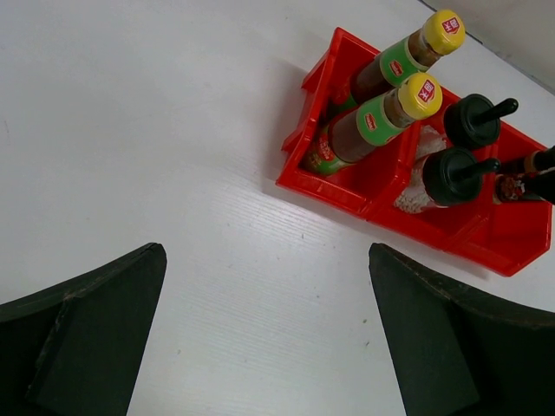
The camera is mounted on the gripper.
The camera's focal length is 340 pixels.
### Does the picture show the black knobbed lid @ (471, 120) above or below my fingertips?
In the picture, the black knobbed lid @ (471, 120) is above the fingertips.

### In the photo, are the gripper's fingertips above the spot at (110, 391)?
Yes.

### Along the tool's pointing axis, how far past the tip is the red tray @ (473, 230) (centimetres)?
15.8 centimetres.

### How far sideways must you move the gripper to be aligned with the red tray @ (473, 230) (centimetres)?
24.0 centimetres to the right, approximately.

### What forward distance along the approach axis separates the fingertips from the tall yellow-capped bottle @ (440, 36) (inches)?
Close to 7.7 inches.

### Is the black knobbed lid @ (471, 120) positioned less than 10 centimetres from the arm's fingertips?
no

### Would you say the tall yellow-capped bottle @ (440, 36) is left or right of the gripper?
I'm going with right.

